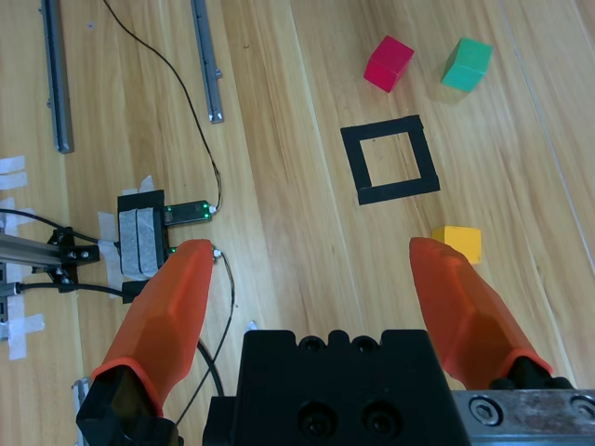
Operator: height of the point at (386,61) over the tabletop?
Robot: 1.6 in.
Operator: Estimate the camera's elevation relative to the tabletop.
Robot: 16.6 in.
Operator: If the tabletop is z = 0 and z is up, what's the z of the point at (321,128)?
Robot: 0.0 in.
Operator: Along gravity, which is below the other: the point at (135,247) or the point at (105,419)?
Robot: The point at (135,247).
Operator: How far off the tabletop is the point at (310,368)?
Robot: 13.6 in.
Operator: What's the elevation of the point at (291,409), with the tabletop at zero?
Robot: 13.9 in.
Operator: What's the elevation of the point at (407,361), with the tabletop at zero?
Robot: 13.5 in.
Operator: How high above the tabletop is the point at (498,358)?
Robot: 12.8 in.
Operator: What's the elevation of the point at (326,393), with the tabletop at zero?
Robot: 13.8 in.
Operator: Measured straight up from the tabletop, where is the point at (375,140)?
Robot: 0.0 in.
